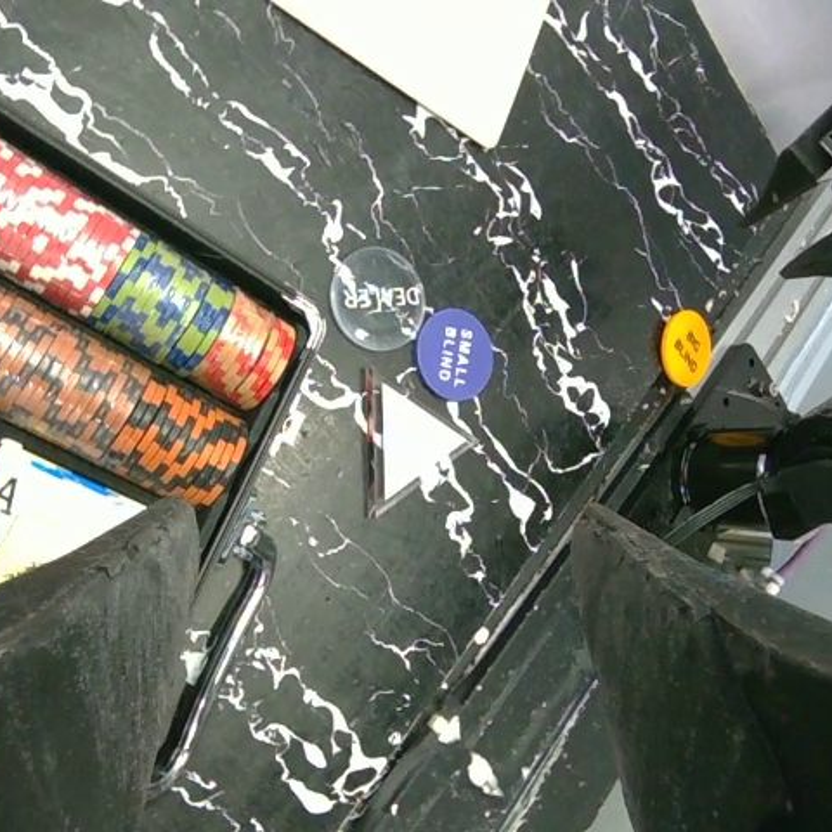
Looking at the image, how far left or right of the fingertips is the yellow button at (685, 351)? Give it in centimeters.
18.8 to the right
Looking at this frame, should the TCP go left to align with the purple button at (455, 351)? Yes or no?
No
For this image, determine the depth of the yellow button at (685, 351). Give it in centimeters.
47.8
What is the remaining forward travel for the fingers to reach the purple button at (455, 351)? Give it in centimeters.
19.3
